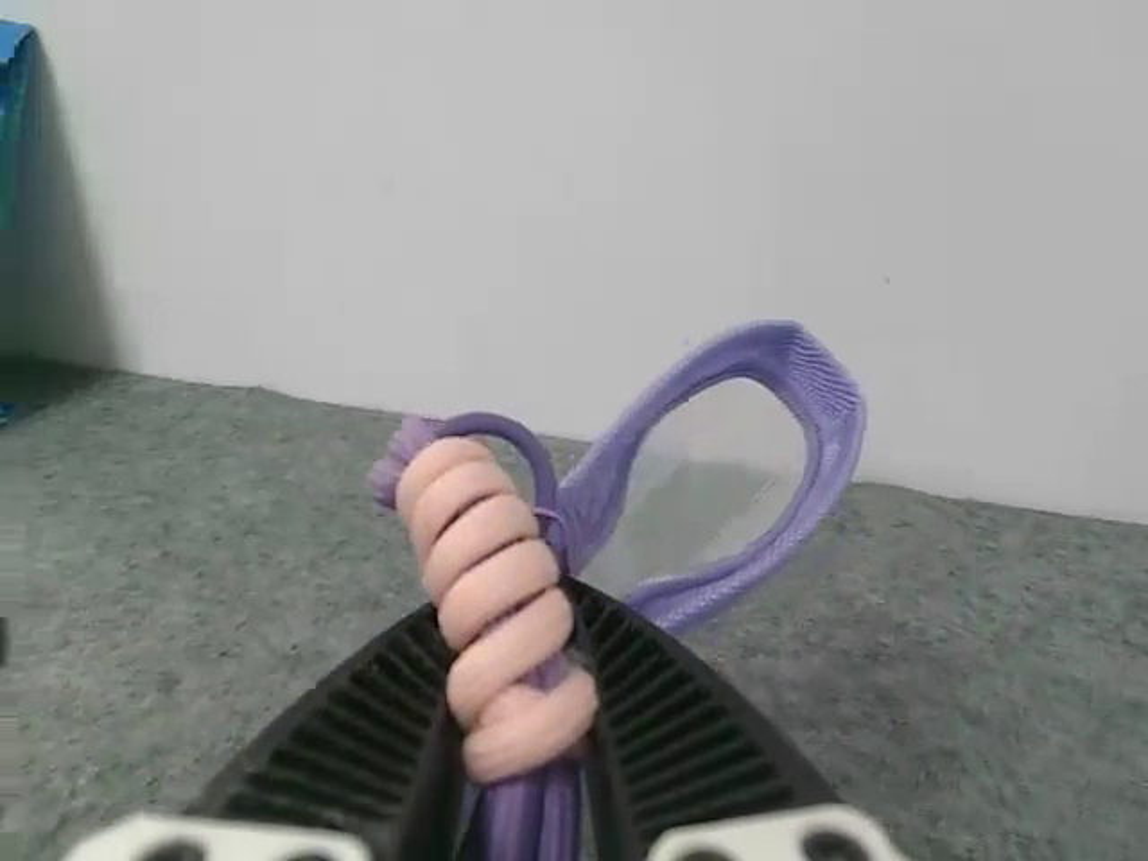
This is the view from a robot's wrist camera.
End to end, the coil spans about 4.5 cm.
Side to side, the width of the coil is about 1.6 cm.
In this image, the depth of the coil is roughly 10.4 cm.
